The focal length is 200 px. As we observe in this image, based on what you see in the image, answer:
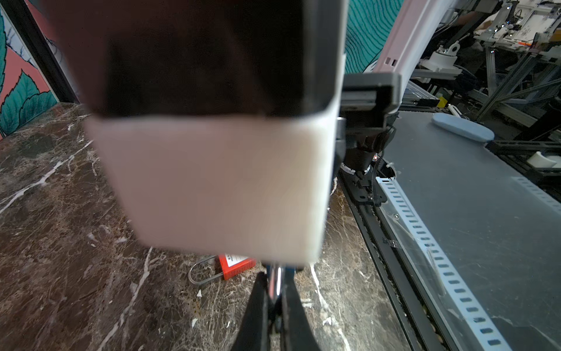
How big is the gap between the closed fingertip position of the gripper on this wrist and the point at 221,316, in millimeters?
194

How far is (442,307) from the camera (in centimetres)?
26.5

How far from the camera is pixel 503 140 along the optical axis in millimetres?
573

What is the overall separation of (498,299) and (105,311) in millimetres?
522

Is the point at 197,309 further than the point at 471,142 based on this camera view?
No

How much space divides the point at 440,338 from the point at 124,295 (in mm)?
397

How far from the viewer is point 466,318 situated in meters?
0.259

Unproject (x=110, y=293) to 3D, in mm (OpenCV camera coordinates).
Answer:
(-202, 143, 243)

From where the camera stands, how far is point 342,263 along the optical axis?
0.983ft

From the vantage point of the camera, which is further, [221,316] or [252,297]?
[221,316]

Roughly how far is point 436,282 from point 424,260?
0.098 feet

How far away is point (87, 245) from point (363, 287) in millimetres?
396

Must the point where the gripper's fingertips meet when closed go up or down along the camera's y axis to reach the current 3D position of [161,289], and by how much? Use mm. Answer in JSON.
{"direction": "down", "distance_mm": 92}

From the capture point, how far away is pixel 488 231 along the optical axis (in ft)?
1.196

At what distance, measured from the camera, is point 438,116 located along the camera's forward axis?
65.2 cm

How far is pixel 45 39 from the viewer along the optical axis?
0.497 m

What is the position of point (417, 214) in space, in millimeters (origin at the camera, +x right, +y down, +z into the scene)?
(276, 81, 377)

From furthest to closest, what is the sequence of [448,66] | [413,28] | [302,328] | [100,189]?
1. [448,66]
2. [100,189]
3. [413,28]
4. [302,328]

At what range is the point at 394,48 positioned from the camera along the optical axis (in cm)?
29.6

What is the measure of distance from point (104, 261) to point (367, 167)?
47.5cm

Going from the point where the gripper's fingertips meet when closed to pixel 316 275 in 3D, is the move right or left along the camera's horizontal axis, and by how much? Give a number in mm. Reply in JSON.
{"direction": "right", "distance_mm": 62}

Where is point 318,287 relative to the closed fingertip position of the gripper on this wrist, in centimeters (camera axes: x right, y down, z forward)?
(6.2, 10.2, 17.8)

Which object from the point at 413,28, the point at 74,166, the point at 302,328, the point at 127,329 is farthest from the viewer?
the point at 74,166

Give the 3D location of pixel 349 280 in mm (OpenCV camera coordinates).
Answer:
(107, 149, 283)

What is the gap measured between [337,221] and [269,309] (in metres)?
0.303

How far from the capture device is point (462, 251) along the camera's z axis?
13.00 inches

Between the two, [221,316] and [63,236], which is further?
[63,236]
